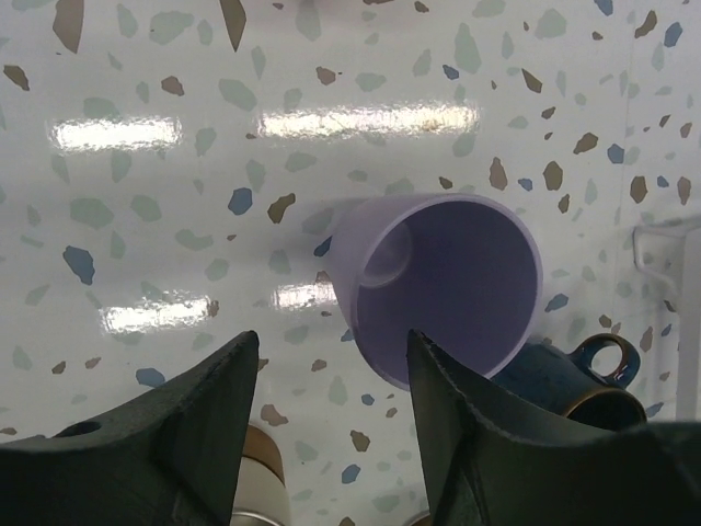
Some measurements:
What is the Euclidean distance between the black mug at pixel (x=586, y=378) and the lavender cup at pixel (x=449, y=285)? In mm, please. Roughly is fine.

96

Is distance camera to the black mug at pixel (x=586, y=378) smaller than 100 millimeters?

No.

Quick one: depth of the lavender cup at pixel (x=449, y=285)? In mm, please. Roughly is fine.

221

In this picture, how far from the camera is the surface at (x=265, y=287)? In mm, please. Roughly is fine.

248

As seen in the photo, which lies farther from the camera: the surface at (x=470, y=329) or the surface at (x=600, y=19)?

surface at (x=600, y=19)

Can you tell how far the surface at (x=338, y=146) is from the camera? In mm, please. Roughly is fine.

240

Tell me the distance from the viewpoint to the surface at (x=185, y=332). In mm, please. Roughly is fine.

243

